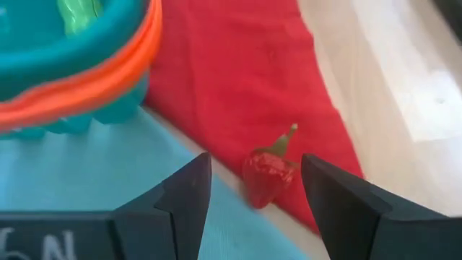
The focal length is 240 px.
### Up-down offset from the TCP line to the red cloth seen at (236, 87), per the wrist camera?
up 2.1 centimetres

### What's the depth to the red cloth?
18.6 centimetres

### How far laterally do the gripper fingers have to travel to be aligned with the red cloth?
left 0.6 centimetres

